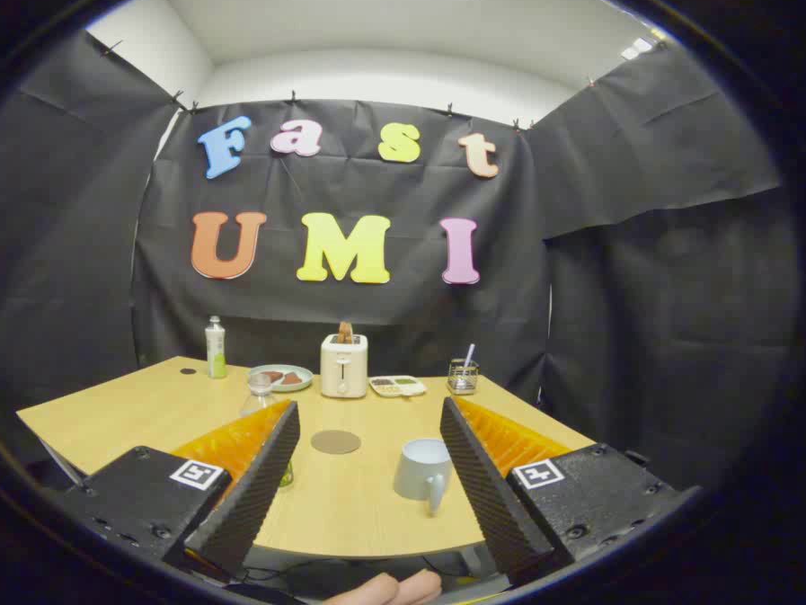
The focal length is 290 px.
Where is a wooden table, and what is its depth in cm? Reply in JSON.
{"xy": [150, 407], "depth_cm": 45.3}
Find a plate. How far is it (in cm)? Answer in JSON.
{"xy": [281, 377], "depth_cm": 85.2}
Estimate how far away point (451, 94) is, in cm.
120.5
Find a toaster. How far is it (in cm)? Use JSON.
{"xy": [344, 366], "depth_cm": 74.3}
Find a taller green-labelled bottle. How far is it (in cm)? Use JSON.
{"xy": [216, 347], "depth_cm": 78.2}
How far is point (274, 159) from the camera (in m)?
1.085
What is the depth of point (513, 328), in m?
1.117
